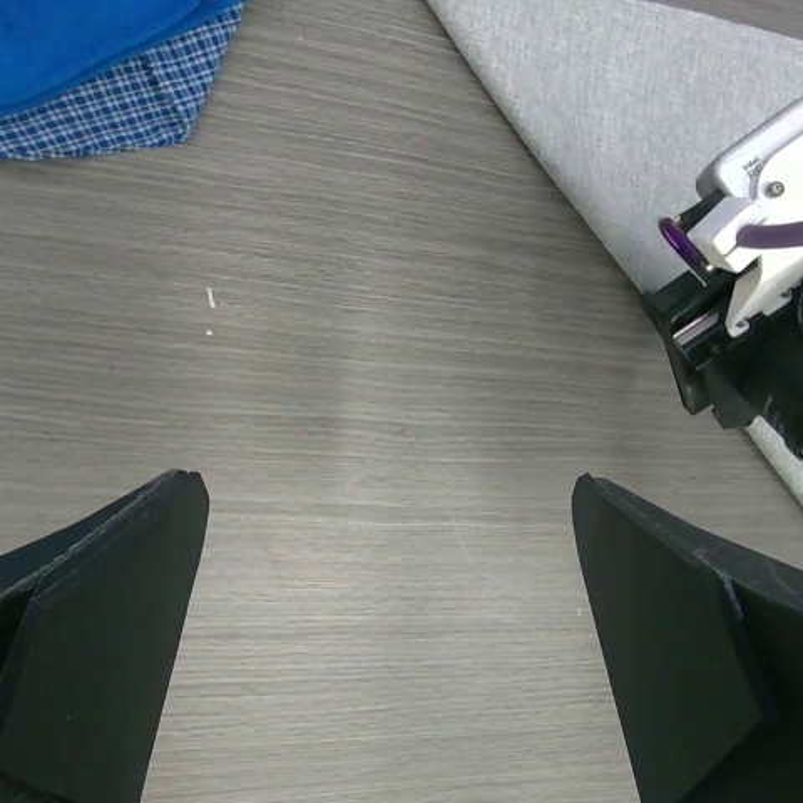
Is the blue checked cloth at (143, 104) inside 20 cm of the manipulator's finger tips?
no
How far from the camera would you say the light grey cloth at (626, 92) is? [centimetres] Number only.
39.4
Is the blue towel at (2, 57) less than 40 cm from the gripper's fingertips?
yes
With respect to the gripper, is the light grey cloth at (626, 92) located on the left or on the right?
right
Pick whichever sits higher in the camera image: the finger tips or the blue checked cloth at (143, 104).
the blue checked cloth at (143, 104)
